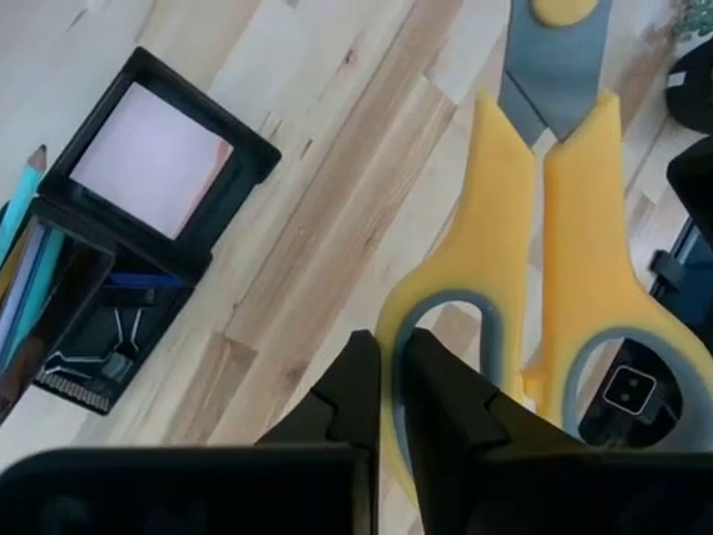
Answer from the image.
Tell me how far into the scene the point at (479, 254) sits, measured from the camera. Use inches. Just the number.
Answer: 4
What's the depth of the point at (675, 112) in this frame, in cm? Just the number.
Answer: 50
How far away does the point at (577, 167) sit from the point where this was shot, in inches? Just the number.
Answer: 4
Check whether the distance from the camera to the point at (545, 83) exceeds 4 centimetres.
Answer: yes
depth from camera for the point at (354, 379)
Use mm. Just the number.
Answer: 79
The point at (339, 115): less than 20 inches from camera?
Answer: yes
